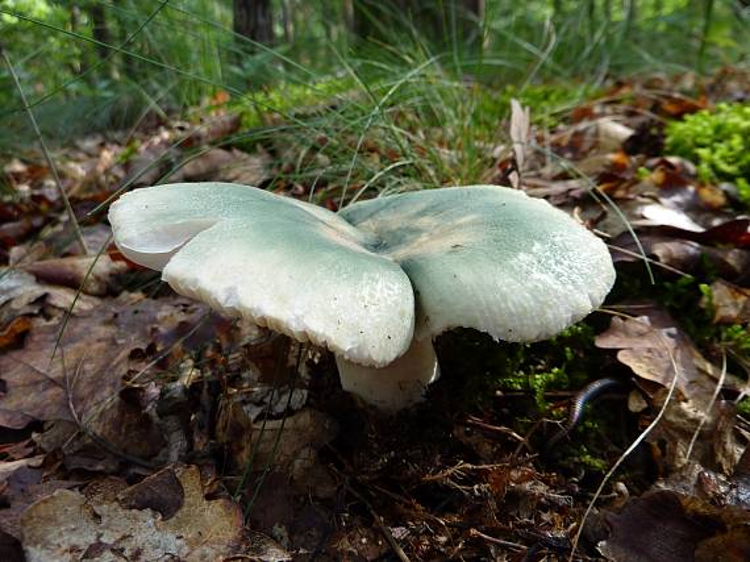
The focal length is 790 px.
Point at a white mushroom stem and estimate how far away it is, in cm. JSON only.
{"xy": [392, 378], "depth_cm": 17.7}
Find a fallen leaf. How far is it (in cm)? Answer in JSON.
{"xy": [662, 353], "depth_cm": 19.3}
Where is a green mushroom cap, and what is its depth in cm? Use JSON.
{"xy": [370, 262], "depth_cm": 15.1}
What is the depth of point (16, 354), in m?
0.214
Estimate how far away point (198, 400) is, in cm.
19.6
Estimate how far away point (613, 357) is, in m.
0.197
